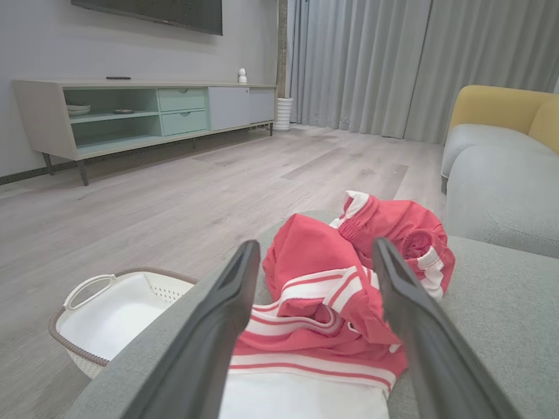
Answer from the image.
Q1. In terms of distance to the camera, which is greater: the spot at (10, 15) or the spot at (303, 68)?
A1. The spot at (303, 68).

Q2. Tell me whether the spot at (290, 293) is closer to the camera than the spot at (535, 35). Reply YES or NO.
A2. YES.

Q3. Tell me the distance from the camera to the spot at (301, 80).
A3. 3.98 m.

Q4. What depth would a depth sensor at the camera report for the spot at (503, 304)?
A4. 0.28 m.

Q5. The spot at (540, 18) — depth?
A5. 2.58 m.

